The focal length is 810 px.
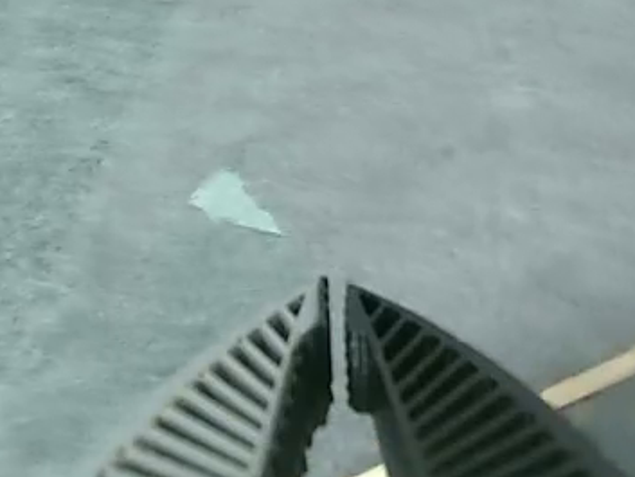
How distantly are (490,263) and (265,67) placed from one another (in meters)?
0.106

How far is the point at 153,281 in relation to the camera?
0.829 ft

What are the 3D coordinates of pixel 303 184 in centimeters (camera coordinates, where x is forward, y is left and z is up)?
(25.9, 0.5, 1.7)

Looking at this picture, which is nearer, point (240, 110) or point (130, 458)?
point (130, 458)

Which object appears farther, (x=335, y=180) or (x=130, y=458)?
(x=335, y=180)

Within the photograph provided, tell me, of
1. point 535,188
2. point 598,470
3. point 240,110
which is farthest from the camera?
point 240,110

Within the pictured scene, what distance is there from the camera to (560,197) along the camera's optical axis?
0.243 m

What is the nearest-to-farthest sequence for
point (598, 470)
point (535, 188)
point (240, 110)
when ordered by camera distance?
1. point (598, 470)
2. point (535, 188)
3. point (240, 110)

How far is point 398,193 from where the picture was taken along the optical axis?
252 mm

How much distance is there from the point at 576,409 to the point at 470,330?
3.5cm

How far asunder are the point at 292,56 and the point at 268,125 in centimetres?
2.9

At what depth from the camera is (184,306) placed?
247 mm

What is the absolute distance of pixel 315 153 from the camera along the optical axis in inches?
10.36

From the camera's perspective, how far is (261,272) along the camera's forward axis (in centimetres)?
24.8

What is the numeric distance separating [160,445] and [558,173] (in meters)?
0.181

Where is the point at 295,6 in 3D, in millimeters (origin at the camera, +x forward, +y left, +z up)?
(292, 8, 84)

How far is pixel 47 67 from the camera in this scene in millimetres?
297

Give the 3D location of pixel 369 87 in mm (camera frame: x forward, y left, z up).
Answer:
(272, -17, 51)

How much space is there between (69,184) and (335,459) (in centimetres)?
12.5

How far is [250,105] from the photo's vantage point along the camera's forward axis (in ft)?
0.905

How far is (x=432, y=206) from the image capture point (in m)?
0.248

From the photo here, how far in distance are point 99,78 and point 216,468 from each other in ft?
0.735

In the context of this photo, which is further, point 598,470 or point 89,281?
point 89,281
